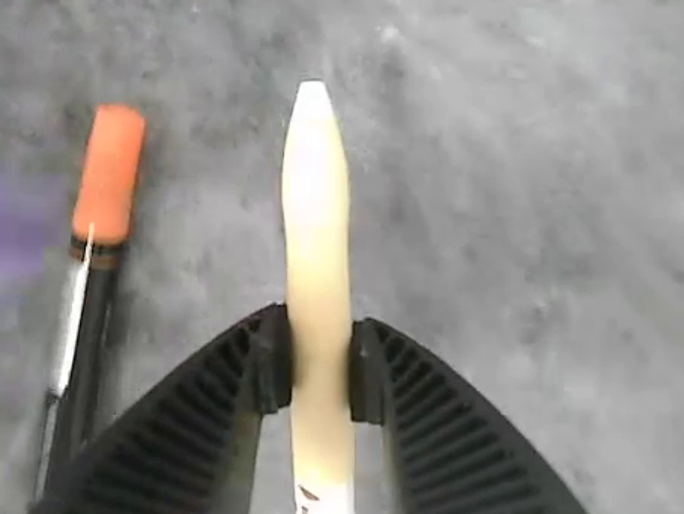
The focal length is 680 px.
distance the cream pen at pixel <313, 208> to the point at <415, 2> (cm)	5.0
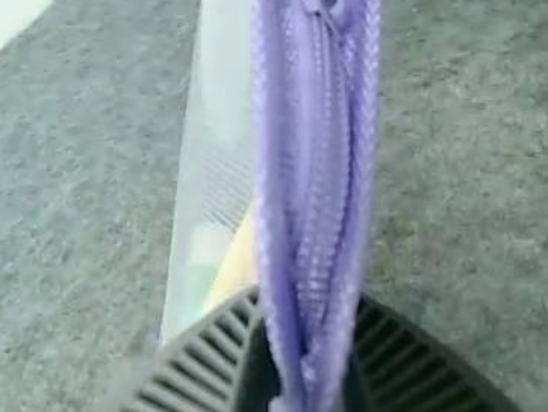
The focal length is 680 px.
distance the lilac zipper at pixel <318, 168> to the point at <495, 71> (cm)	23.4
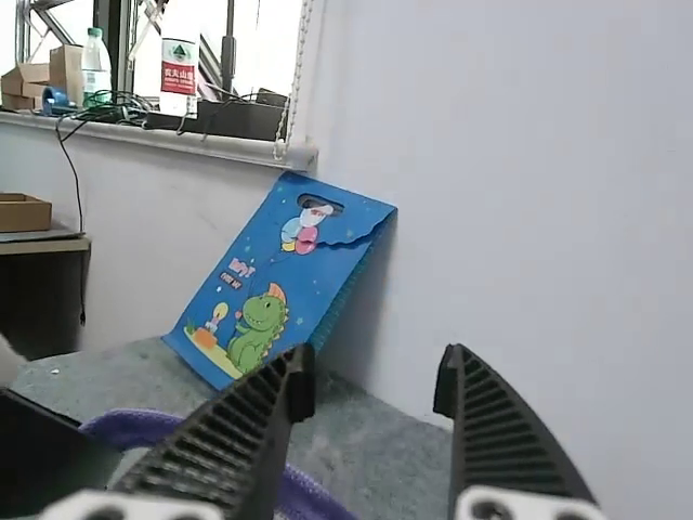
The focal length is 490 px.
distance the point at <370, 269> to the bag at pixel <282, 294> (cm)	10.3
